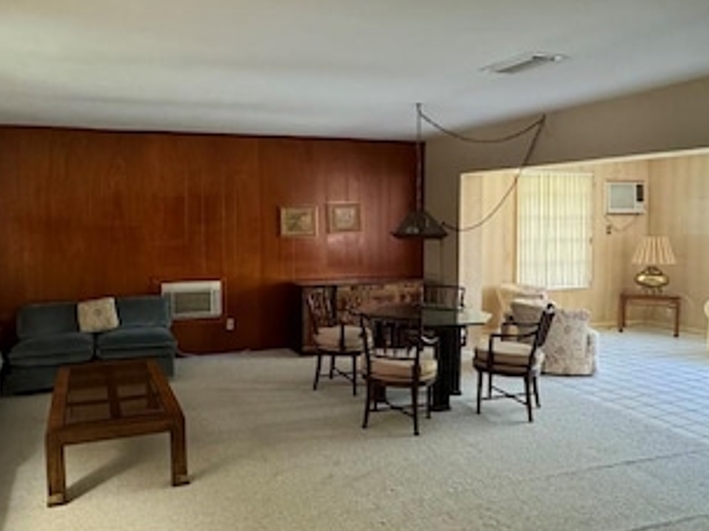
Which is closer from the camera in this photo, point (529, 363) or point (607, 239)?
point (529, 363)

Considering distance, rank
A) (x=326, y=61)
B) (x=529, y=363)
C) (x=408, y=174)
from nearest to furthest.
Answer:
1. (x=326, y=61)
2. (x=529, y=363)
3. (x=408, y=174)

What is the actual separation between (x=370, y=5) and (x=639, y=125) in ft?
9.42

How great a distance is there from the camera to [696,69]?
12.9ft

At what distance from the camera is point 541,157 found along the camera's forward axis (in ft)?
18.3

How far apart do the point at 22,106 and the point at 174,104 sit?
1254 mm

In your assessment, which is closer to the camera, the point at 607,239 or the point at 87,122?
the point at 87,122

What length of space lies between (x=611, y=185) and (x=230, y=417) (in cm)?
655

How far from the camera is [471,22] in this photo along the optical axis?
2855mm

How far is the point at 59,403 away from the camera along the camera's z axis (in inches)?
143

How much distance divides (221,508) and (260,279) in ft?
12.7

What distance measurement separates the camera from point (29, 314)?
557 centimetres

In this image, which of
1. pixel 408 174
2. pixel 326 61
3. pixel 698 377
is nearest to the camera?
pixel 326 61

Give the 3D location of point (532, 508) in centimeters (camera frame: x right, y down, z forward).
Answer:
(91, 127, 337)

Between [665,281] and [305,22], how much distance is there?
24.3ft

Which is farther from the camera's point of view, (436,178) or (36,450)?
(436,178)

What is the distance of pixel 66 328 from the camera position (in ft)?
18.6

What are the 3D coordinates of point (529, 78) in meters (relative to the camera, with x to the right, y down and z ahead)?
(1.10, -1.22, 4.07)

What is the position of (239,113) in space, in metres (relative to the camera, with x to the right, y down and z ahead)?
(-1.03, -1.34, 5.27)

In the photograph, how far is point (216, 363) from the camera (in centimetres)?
627

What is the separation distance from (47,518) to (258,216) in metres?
4.23

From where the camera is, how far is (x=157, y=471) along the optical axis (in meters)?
3.66

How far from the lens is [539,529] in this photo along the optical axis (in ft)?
10.3
